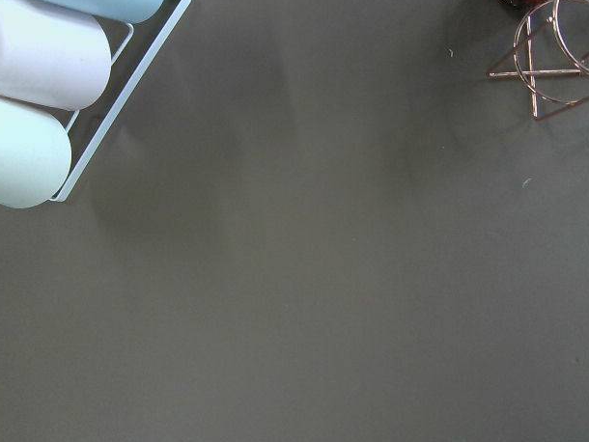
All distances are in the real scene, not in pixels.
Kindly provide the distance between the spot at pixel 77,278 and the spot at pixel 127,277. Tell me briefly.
That's roughly 1.8 in.

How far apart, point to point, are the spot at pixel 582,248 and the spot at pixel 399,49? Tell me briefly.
Straight line: 9.8 in.

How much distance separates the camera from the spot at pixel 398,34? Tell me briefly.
Roughly 16.3 in from the viewpoint.

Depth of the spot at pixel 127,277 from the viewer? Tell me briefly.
The depth is 16.4 in.

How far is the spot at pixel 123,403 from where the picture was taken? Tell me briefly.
About 16.3 in from the camera.

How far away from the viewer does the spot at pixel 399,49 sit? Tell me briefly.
Looks like 16.3 in.

